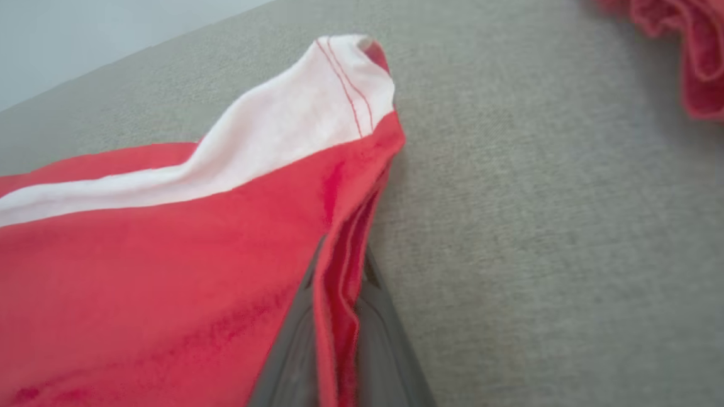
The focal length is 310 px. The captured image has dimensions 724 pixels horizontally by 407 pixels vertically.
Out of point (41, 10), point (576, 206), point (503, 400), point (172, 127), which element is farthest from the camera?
point (41, 10)

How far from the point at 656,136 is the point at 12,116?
48.3 cm

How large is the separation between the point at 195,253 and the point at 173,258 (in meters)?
0.010

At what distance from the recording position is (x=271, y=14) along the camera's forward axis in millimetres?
249

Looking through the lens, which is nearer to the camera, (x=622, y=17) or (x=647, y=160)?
(x=647, y=160)

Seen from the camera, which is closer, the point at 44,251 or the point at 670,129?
the point at 670,129

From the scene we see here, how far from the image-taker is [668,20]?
0.360 ft

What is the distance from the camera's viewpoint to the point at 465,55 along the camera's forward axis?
0.154 m

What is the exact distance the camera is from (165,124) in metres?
0.188

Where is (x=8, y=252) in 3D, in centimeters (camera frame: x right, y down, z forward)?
(-17.4, 2.3, 13.7)

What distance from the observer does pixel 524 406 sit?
7.7 cm

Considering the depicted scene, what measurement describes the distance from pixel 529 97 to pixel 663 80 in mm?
50

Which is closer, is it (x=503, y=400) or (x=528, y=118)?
(x=503, y=400)

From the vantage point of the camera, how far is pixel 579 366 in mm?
79

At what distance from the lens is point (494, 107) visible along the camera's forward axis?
0.434ft

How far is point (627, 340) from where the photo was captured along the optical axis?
0.080m

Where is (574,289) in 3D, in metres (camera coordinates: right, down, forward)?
(0.063, 0.025, 0.090)

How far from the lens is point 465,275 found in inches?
3.86

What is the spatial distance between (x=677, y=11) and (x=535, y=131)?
5.9 cm

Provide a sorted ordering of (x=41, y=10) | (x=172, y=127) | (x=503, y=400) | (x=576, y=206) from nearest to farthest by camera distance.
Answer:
(x=503, y=400), (x=576, y=206), (x=172, y=127), (x=41, y=10)

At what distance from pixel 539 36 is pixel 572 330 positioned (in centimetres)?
13.3

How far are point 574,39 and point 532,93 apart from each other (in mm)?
40

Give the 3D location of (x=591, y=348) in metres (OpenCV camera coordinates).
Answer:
(0.063, 0.040, 0.081)
